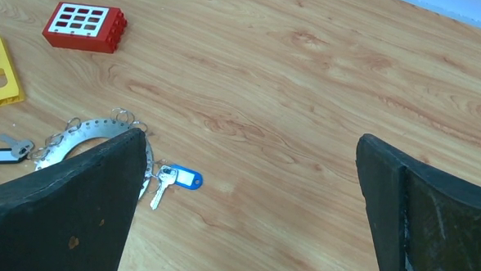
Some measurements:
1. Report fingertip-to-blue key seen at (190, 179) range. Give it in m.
0.307 m
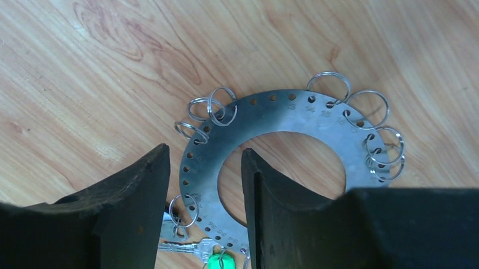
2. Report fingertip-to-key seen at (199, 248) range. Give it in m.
0.108 m
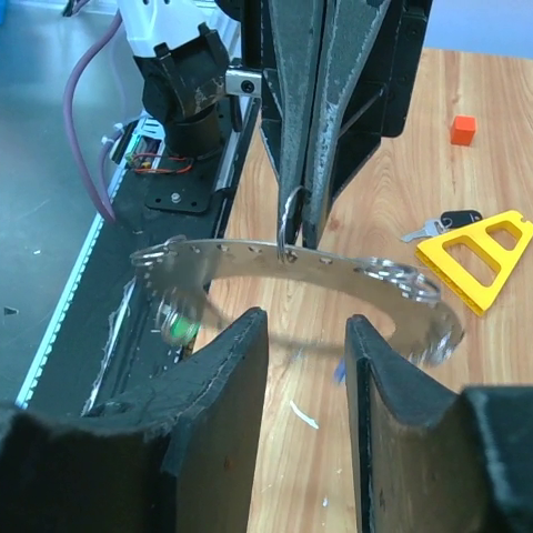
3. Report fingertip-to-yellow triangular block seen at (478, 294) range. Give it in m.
0.358 m
